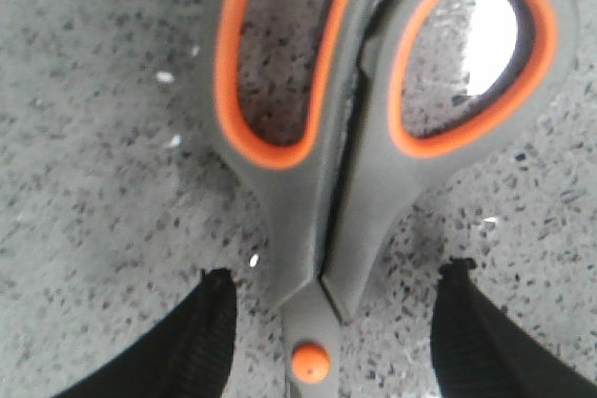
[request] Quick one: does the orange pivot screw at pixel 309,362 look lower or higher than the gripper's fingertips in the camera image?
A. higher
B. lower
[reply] B. lower
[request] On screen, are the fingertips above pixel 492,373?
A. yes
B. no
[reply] A. yes
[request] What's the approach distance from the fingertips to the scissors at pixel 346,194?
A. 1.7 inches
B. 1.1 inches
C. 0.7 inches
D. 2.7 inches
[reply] C. 0.7 inches
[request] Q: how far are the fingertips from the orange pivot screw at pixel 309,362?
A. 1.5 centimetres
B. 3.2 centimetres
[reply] B. 3.2 centimetres
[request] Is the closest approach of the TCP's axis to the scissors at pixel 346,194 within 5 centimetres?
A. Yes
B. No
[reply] A. Yes
